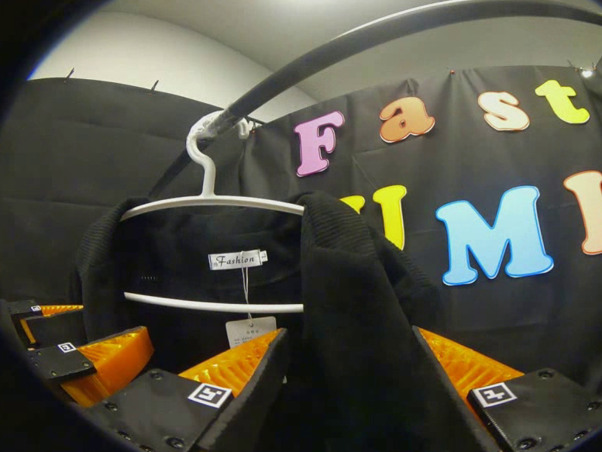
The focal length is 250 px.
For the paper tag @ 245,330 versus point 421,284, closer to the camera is point 421,284.
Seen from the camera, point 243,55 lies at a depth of 83.0 inches.
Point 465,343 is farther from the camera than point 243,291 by 13.6 inches.
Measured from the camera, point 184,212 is 9.0 inches away.
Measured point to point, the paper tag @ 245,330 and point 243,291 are 1.6 inches apart.
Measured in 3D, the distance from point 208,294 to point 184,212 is 3.6 inches.
